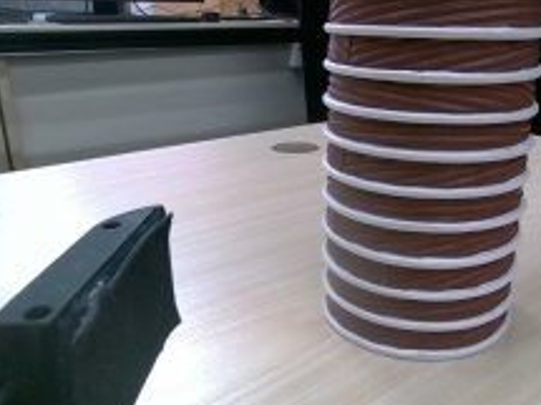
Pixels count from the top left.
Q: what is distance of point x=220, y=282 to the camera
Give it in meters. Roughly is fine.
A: 0.29
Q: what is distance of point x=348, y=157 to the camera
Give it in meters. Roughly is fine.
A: 0.21
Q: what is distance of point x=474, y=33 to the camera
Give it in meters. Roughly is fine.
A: 0.17
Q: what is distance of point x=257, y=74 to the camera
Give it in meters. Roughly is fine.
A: 1.66
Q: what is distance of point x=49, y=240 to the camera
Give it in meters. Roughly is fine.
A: 0.35
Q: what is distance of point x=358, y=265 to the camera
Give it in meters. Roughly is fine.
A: 0.22
